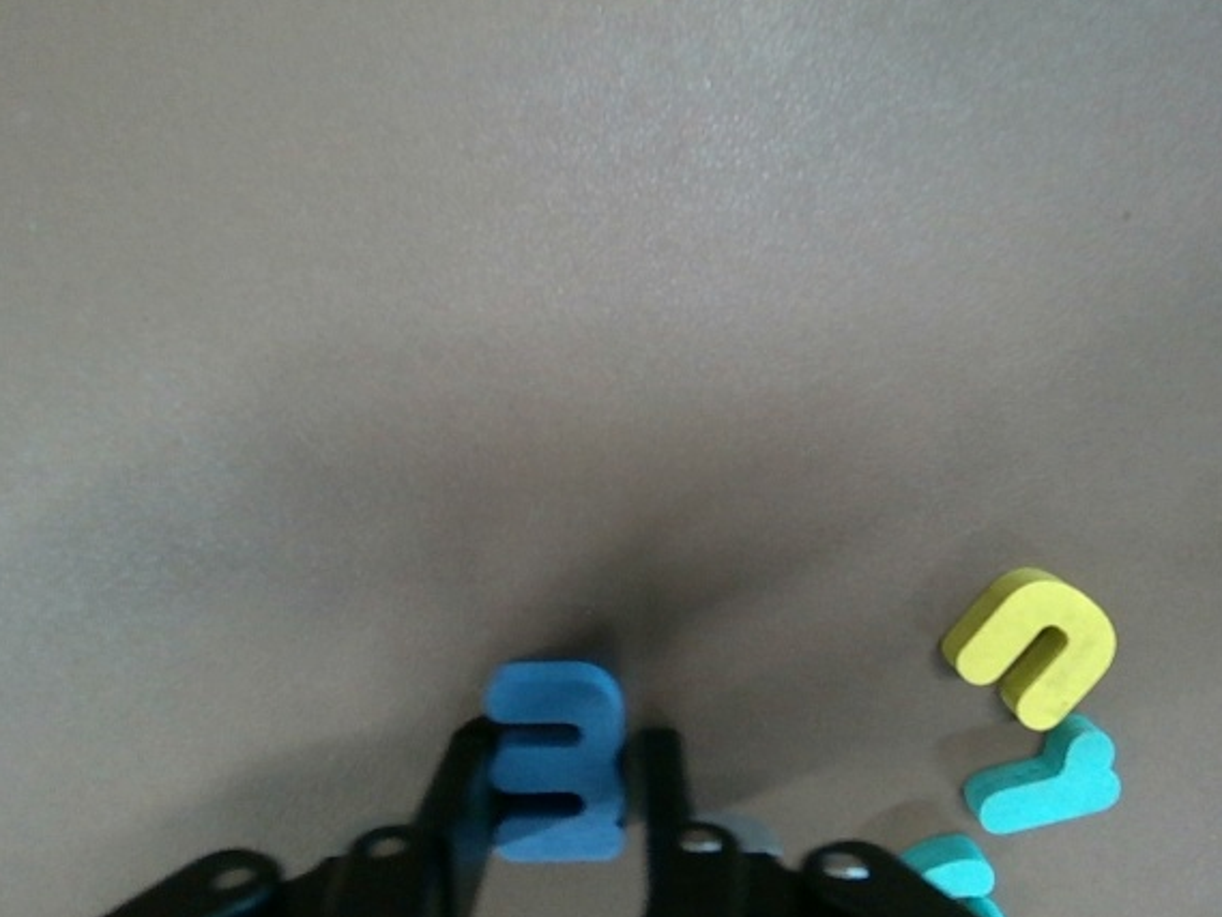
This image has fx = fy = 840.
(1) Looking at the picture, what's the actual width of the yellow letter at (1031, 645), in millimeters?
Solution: 25 millimeters
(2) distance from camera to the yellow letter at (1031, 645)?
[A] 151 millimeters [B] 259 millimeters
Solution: A
